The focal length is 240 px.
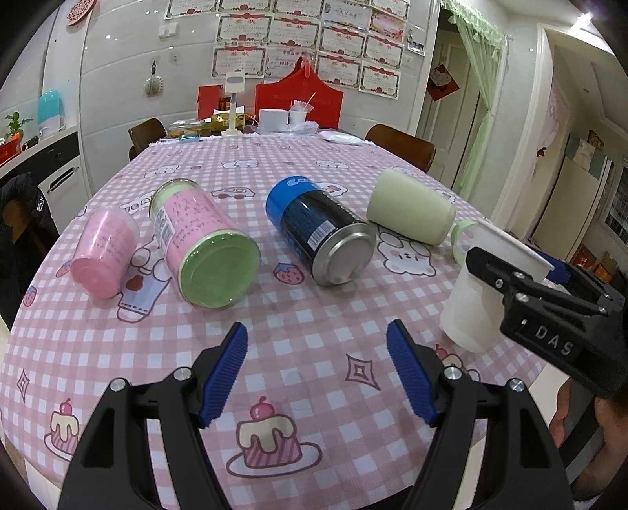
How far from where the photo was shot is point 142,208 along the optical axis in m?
0.287

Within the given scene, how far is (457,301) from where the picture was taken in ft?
0.509

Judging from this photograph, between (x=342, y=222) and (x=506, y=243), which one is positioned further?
(x=342, y=222)

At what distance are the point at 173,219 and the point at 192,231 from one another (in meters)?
0.033

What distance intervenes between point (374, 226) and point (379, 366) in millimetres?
206

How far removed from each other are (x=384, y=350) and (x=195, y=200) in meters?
0.195

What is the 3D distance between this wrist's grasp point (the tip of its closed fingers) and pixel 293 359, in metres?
0.047

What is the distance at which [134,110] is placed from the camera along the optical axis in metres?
0.813

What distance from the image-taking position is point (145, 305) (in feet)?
0.553

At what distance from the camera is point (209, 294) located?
0.537 ft

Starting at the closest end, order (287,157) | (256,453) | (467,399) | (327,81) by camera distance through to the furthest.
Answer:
(467,399)
(256,453)
(287,157)
(327,81)

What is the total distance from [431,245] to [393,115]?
1.412 metres

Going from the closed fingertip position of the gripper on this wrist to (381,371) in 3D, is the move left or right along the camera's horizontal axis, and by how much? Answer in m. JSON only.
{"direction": "right", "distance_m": 0.048}

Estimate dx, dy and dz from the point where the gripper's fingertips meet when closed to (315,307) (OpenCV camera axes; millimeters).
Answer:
(0, 3, 70)

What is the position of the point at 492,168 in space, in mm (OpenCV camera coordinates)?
(1603, -851, 1647)

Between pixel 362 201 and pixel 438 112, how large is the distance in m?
2.240

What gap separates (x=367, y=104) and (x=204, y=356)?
5.090ft

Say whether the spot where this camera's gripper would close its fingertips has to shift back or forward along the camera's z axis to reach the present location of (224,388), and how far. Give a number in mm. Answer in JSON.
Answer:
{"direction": "back", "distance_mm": 51}

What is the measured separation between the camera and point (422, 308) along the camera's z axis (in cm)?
21.4

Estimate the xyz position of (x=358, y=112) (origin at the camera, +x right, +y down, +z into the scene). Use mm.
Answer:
(256, -905, 1239)

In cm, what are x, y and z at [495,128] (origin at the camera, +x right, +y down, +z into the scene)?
(161.4, -120.8, 147.7)

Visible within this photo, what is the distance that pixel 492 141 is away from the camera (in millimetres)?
1551

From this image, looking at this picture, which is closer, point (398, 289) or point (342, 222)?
point (342, 222)

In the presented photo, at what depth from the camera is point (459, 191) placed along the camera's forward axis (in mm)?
1967

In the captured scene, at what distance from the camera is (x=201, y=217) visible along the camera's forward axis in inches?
6.32

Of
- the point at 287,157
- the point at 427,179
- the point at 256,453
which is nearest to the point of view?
the point at 256,453

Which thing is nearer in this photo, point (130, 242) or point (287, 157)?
point (130, 242)
